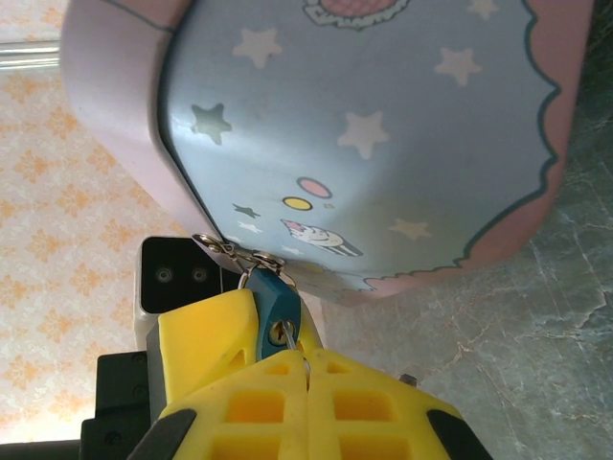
the key at (290, 337) range from camera: 10.9 centimeters
depth at the padlock at (276, 309): 10.7 centimeters
the padlock at (276, 309) distance from the key at (290, 337): 1.0 centimeters
the spot at pixel (575, 203) depth (from camera): 12.7 centimeters
Euclidean distance the spot at pixel (557, 346) to the spot at pixel (328, 353): 11.1 centimeters
the spot at pixel (8, 268) depth estimate: 64.3 centimeters
